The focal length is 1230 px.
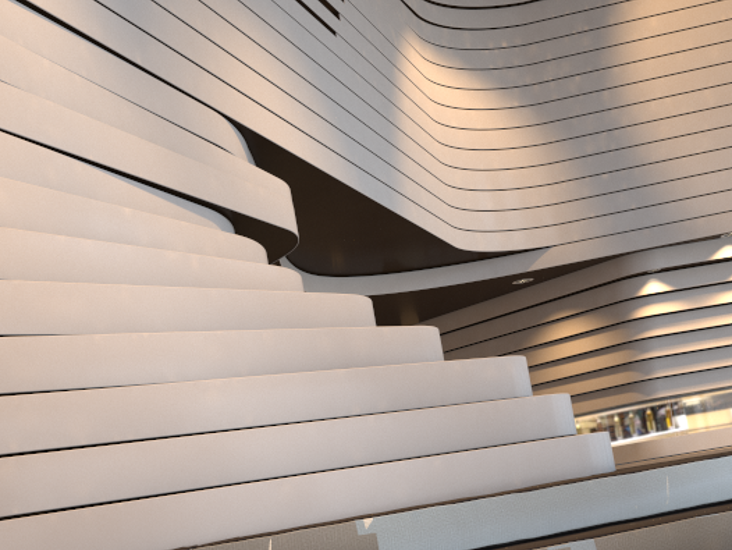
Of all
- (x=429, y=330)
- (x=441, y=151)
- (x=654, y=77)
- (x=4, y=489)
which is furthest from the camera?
(x=654, y=77)

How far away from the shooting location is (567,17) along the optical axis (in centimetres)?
1136

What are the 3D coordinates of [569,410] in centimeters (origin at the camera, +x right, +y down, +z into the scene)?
(82, 55, 502)

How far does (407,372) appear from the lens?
4577 millimetres

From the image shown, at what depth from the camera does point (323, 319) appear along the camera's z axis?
484 centimetres

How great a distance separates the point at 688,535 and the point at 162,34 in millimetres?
3045

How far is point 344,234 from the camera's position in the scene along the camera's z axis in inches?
357

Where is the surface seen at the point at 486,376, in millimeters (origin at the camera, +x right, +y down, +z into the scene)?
(469, 399, 4852)

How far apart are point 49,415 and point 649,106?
851cm

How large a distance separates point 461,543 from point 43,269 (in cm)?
161

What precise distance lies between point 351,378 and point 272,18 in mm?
3166

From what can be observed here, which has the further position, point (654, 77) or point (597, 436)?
point (654, 77)

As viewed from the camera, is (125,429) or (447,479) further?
(447,479)

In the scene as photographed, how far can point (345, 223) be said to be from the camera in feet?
28.6

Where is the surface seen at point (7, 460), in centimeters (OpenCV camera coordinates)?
(-103, 53, 344)

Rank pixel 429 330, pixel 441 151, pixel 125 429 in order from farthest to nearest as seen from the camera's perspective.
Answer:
pixel 441 151 > pixel 429 330 > pixel 125 429

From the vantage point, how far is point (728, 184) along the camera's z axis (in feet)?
36.1

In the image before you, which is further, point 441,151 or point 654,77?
point 654,77

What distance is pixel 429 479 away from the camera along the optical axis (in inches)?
167

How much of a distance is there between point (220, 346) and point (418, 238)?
561 cm

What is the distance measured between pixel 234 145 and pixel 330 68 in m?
1.97

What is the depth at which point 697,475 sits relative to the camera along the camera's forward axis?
4.50 meters

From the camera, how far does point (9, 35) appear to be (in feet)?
13.9
